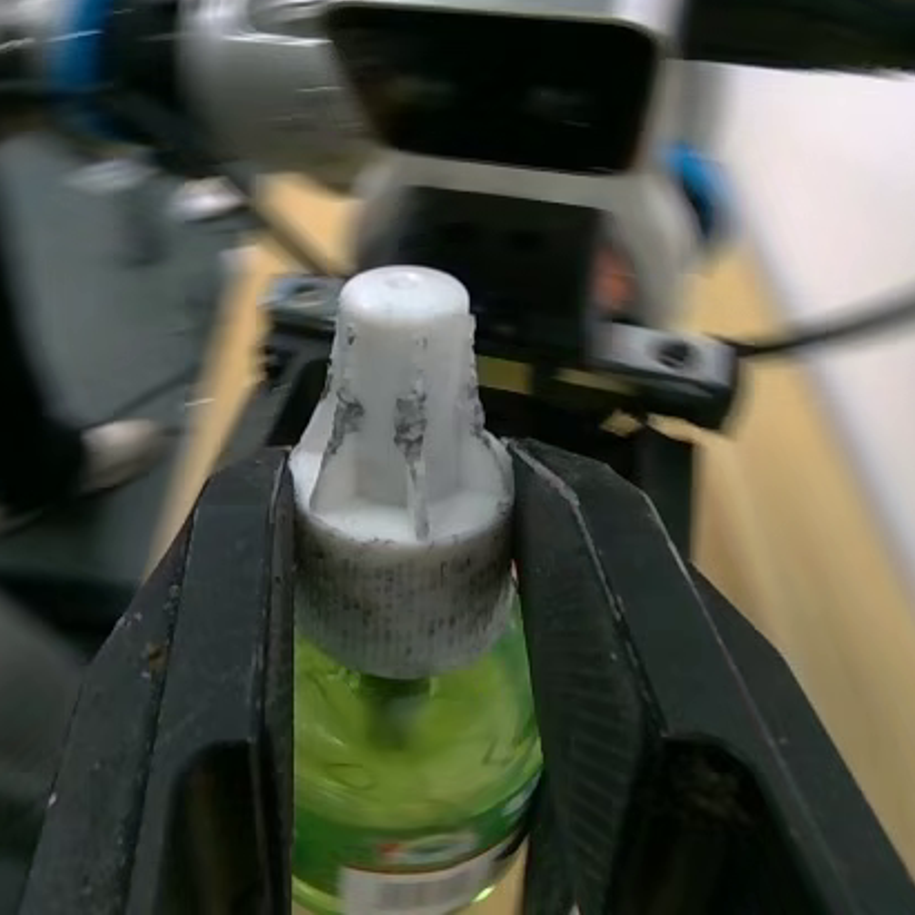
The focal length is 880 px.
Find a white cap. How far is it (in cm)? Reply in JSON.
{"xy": [399, 468], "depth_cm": 8.8}
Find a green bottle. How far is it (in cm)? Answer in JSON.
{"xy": [412, 709], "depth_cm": 10.2}
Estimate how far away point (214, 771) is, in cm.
5.9
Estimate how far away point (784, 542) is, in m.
0.384
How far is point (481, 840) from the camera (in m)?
0.110
